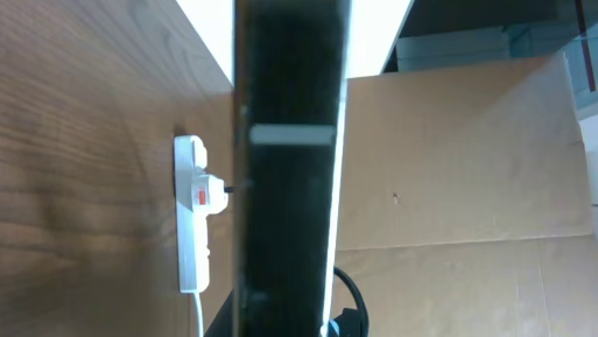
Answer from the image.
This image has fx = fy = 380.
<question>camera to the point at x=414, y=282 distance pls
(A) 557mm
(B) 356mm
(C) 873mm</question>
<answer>C</answer>
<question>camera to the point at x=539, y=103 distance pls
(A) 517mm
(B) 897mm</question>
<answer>B</answer>
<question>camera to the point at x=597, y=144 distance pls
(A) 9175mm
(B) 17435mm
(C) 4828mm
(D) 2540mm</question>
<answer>D</answer>
